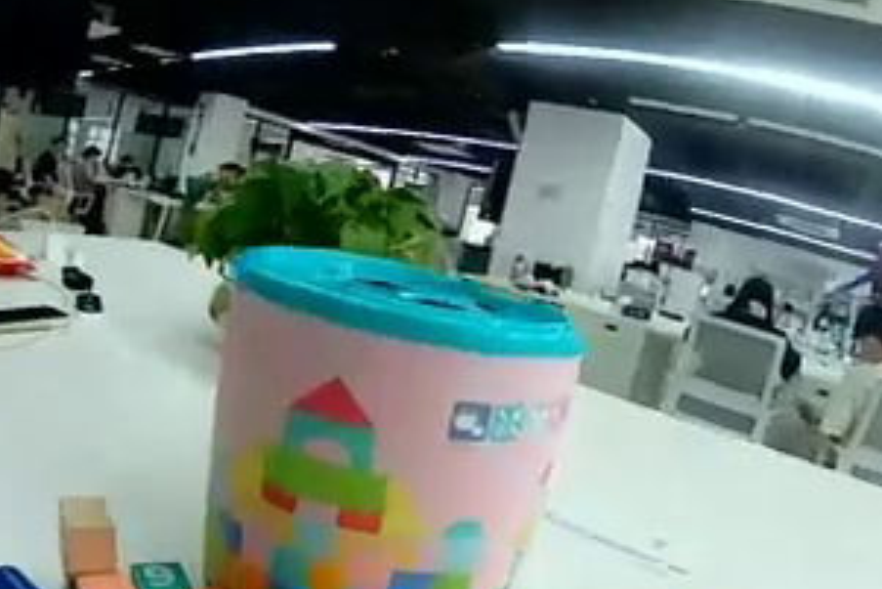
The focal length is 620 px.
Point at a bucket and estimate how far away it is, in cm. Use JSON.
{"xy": [391, 414], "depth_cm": 25.8}
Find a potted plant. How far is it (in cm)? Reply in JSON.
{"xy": [288, 203], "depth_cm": 71.7}
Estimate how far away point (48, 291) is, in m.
0.874
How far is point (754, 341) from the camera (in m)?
2.521
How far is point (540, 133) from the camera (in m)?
5.595
